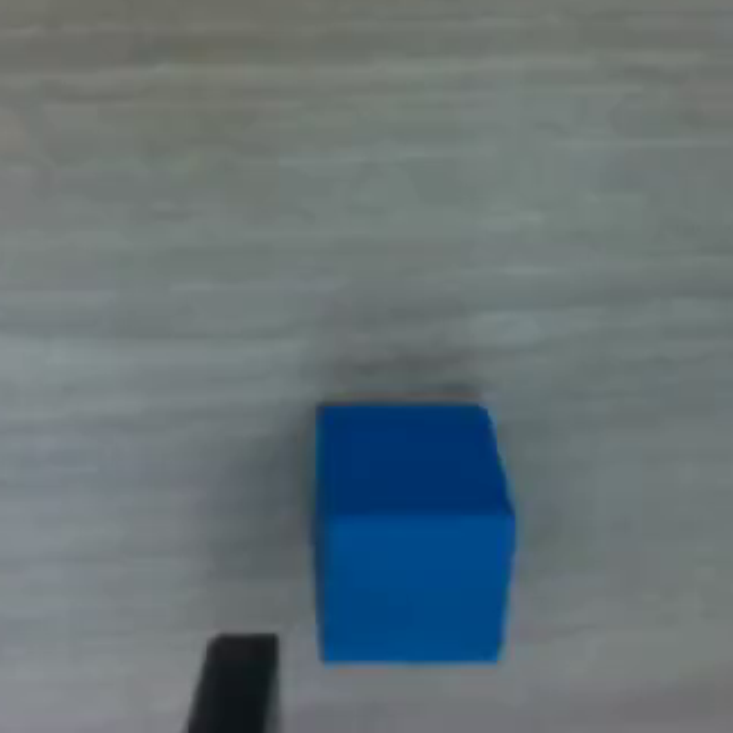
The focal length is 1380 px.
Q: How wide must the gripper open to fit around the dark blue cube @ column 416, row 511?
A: approx. 0.026 m
